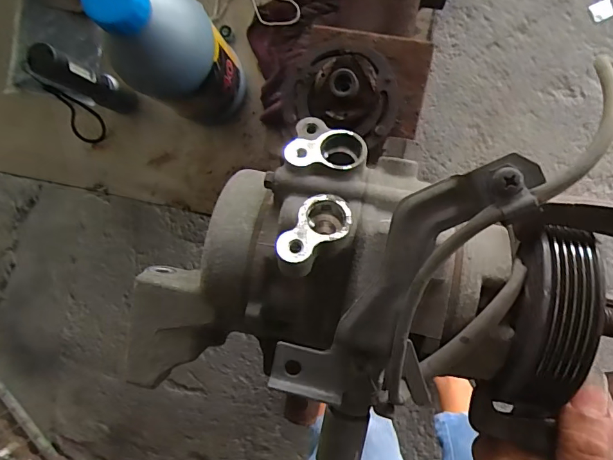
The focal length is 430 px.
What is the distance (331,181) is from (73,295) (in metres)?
1.34

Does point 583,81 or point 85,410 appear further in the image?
point 85,410

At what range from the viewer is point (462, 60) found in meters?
1.15

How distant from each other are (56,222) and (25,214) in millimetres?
97

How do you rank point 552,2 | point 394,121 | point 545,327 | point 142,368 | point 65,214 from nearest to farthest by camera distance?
point 545,327 → point 142,368 → point 394,121 → point 552,2 → point 65,214

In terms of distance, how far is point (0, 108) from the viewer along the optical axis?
0.56 meters

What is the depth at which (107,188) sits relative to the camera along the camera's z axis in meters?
0.51

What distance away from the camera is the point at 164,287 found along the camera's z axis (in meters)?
0.22

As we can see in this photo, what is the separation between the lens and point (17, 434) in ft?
4.32

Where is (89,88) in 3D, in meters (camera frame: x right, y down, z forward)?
(-0.217, -0.141, 0.433)

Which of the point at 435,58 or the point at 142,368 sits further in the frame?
the point at 435,58

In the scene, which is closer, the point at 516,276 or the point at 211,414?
the point at 516,276

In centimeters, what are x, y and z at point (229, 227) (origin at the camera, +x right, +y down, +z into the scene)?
(-3.8, -0.1, 21.3)

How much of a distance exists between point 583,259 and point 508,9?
1.17 m

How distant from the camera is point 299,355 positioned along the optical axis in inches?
6.92

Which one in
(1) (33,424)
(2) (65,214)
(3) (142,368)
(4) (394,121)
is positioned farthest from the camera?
(1) (33,424)

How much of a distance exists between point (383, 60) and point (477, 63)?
94.9 centimetres

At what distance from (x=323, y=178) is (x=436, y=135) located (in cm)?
107.0

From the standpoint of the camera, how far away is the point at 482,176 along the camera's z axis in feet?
0.45

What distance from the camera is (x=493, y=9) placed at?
113.3 cm

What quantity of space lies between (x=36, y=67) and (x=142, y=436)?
4.390 ft

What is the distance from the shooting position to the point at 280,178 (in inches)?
7.92

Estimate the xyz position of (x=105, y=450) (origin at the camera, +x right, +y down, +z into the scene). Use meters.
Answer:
(-0.631, 0.692, 1.362)
